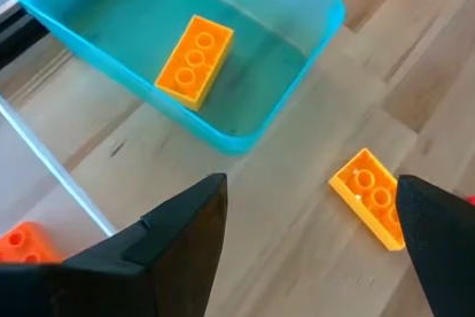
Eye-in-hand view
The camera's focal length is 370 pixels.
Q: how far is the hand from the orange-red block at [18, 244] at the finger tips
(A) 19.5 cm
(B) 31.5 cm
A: (A)
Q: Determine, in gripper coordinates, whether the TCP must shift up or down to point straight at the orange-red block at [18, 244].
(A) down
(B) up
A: (A)
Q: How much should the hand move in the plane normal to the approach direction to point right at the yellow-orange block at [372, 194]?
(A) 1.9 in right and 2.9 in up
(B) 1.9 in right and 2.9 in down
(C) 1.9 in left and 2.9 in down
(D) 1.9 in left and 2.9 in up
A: (B)
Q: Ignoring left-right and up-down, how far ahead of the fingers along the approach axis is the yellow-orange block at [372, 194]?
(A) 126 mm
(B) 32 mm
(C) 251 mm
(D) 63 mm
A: (A)
